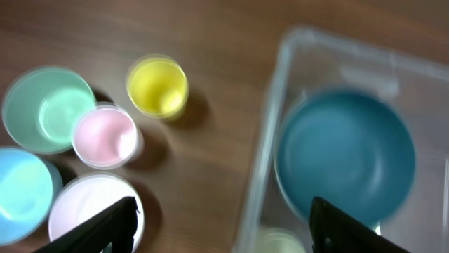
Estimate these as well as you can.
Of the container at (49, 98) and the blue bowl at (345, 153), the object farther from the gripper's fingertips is the container.
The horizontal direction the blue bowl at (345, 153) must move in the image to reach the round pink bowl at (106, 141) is left.
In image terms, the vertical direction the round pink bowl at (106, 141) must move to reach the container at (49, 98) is up.
